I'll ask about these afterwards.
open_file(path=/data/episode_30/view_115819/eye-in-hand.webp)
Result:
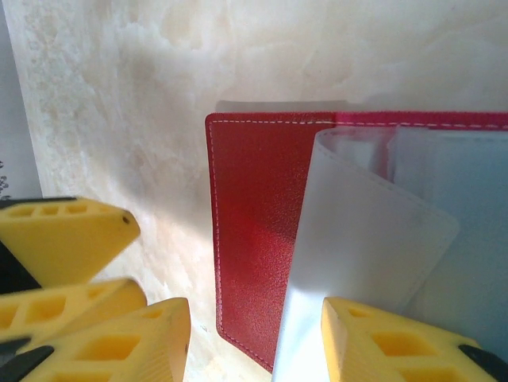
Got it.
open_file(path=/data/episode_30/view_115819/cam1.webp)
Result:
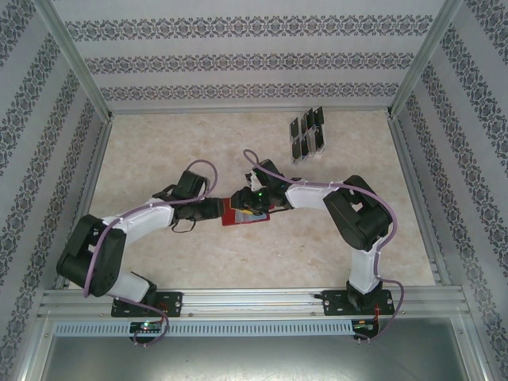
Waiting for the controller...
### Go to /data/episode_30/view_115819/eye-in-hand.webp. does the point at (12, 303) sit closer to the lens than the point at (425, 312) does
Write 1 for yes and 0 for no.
0

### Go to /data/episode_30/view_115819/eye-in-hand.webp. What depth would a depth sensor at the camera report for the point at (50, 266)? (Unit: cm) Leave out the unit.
15.2

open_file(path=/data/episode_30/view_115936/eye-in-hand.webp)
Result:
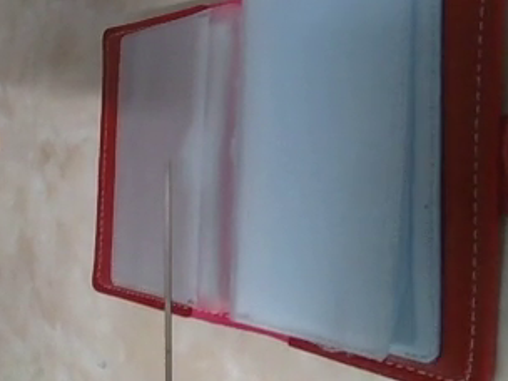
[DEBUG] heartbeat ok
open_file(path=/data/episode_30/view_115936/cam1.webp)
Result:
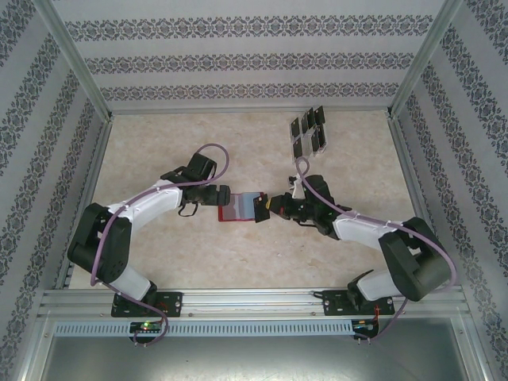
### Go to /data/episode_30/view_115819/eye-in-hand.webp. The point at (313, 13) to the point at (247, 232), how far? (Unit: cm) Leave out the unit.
8.0

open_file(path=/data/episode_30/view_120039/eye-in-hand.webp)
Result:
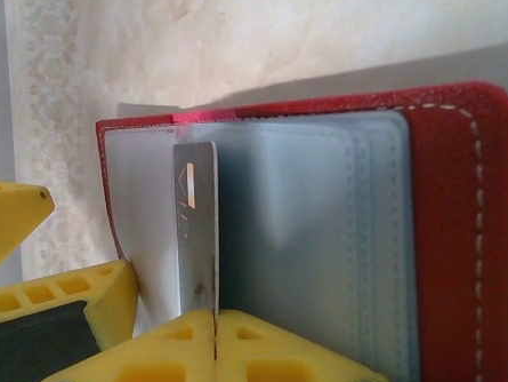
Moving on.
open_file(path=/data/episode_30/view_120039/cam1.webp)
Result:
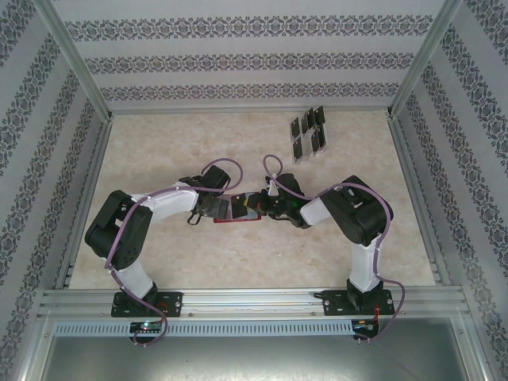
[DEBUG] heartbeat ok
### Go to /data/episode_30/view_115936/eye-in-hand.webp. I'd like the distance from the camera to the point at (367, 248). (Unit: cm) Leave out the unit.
16.5

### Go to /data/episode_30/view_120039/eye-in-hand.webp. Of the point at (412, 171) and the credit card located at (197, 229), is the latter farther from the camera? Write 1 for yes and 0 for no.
1

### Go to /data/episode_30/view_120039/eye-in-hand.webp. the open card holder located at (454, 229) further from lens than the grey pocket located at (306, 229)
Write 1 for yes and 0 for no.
0

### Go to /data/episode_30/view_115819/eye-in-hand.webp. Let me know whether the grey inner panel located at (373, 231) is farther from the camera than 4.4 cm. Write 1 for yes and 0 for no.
1

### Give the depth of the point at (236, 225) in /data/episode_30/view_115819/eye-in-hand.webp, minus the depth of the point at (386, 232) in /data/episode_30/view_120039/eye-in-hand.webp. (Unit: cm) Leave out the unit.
6.0

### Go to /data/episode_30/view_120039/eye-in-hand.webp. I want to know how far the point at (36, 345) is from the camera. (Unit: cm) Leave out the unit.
12.5

